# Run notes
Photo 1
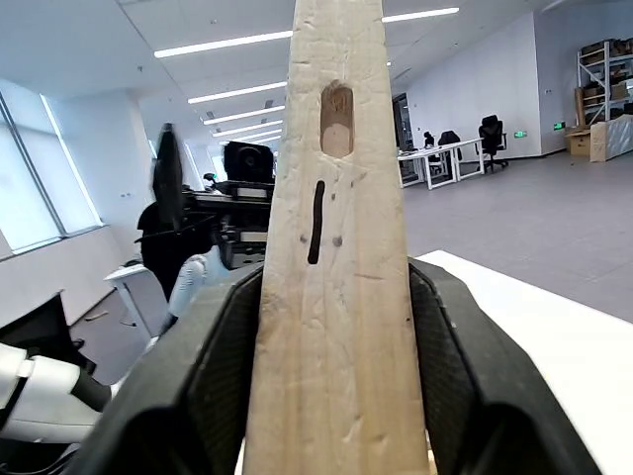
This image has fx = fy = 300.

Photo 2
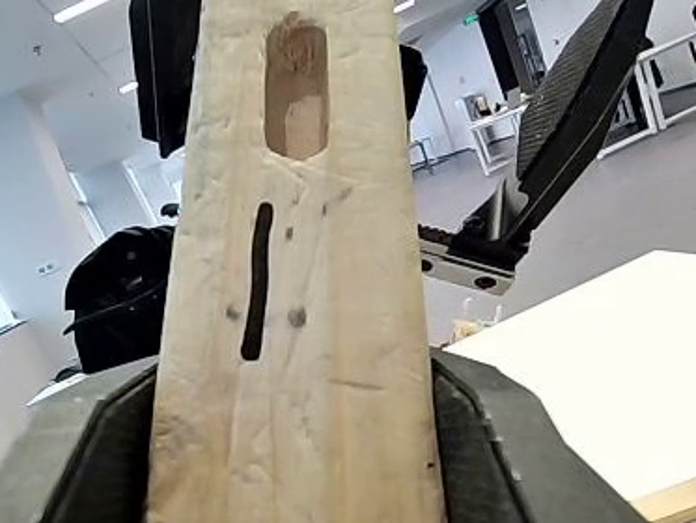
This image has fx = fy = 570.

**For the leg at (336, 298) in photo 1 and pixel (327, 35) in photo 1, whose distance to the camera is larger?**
pixel (327, 35) in photo 1

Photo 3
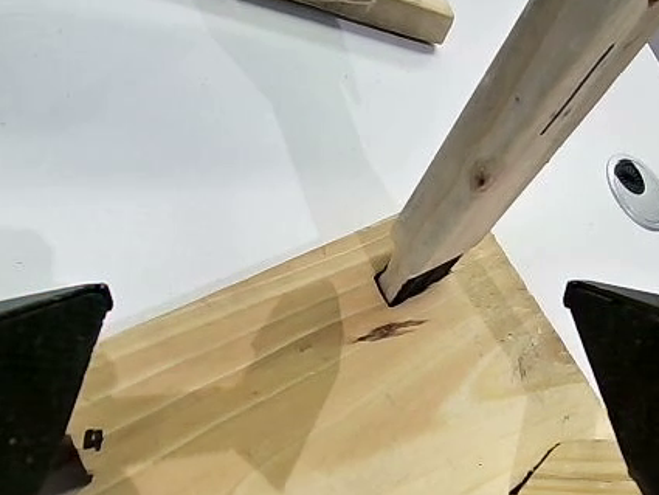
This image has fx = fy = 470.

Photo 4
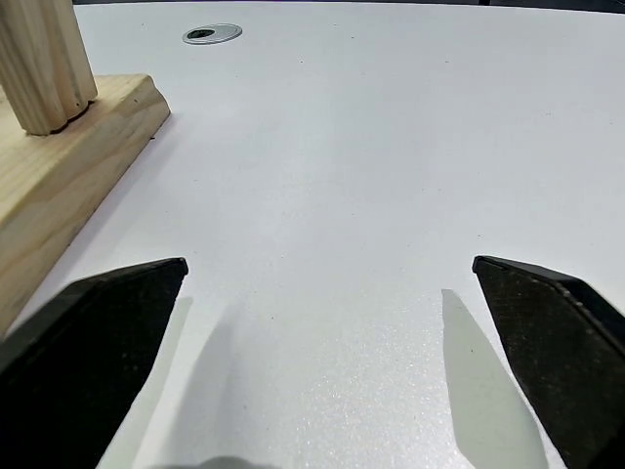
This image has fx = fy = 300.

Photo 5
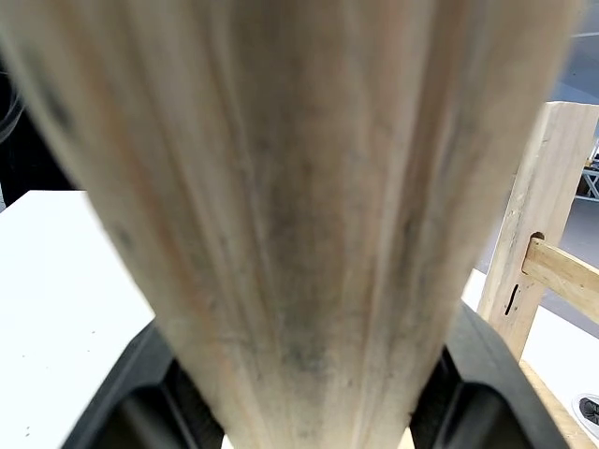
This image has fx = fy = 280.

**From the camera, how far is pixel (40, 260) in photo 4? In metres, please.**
0.123 meters

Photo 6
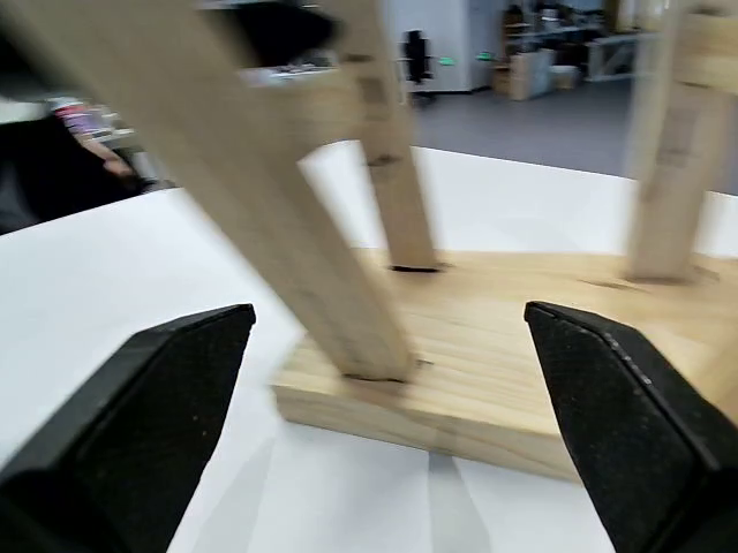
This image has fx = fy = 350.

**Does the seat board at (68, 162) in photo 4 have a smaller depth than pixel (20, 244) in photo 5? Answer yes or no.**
yes

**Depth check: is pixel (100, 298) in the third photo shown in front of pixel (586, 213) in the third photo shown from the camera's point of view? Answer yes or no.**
yes

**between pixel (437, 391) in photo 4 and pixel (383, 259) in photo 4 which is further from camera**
pixel (383, 259) in photo 4

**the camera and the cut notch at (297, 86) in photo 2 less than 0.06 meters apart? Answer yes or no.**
no

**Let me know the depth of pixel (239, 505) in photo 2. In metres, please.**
0.068 meters

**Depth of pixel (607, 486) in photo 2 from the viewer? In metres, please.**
0.063 meters

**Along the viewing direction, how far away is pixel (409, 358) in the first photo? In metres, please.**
0.072 meters

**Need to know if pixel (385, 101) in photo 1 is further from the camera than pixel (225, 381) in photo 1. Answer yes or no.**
yes

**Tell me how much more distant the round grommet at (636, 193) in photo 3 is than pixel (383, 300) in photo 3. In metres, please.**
0.143 meters

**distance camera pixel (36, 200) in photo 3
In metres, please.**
0.168 meters

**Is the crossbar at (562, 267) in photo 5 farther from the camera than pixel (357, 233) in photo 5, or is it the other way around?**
the crossbar at (562, 267) in photo 5

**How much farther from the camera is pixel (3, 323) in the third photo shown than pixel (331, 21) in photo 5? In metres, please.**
0.034 meters

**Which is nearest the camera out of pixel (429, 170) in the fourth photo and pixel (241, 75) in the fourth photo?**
pixel (429, 170) in the fourth photo

